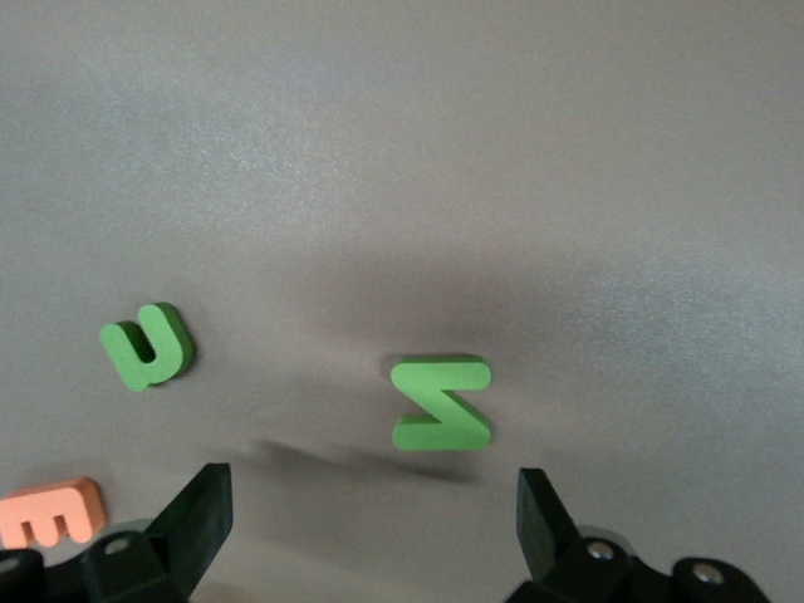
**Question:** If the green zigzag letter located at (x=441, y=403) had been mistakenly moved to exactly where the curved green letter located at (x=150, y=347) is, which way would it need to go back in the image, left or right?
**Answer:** Right.

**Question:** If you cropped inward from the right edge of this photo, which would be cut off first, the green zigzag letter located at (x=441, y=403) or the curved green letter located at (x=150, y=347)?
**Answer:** The green zigzag letter.

